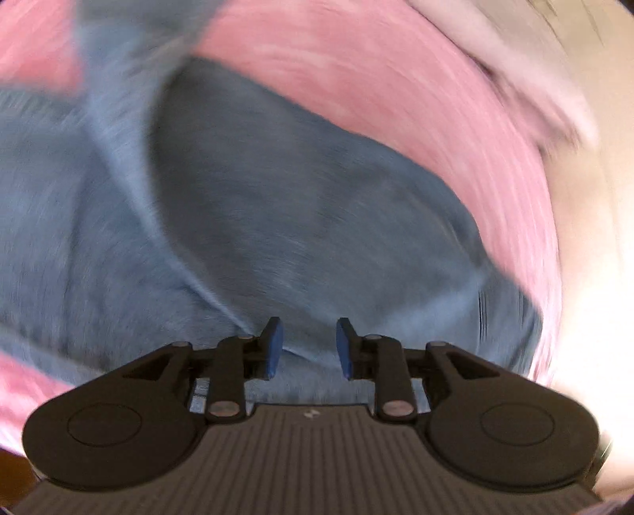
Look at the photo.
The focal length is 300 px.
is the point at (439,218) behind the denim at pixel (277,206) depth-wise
yes
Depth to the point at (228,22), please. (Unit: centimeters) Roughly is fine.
21
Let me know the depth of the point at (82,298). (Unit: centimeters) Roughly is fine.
13
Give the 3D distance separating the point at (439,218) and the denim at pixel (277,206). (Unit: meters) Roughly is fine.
0.18
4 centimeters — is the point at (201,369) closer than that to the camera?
no
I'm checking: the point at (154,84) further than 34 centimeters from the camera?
no
